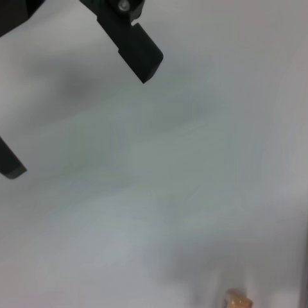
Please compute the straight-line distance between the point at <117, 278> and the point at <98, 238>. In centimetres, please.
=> The point at <117, 278> and the point at <98, 238> sit about 2.5 cm from each other.
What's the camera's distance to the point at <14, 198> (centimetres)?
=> The estimated depth of the point at <14, 198> from the camera is 24.1 cm.
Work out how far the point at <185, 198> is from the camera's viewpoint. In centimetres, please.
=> The distance between the lens and the point at <185, 198> is 23.0 cm.
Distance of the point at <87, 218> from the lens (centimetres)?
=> Looking through the camera, the point at <87, 218> is about 23.3 cm away.
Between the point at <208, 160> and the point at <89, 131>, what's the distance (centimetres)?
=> The real-world distance between the point at <208, 160> and the point at <89, 131> is approximately 7.7 cm.
